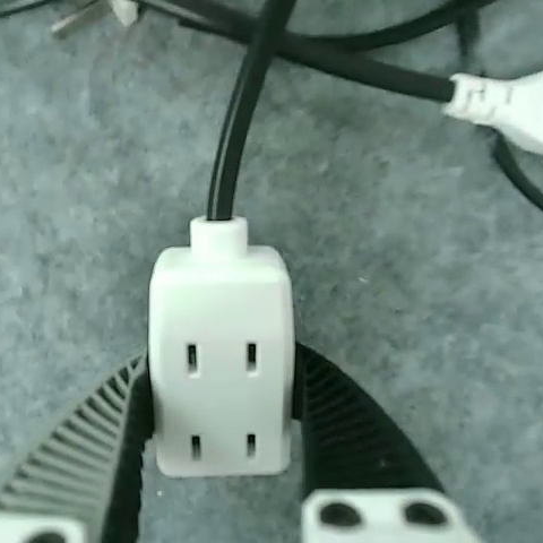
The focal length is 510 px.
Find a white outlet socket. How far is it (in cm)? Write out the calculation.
Position in the image: (223, 362)
Edge pixels: (221, 221), (221, 475)
Size in pixels = 475 - 221 = 254 px
Physical size ~ 5.6 cm
Distance from the camera = focal length * physical size / size in pixels = 510 * 5.6 / 254 = 11.2 cm
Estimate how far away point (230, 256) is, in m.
0.107
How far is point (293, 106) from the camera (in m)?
0.130
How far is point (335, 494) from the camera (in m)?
0.077
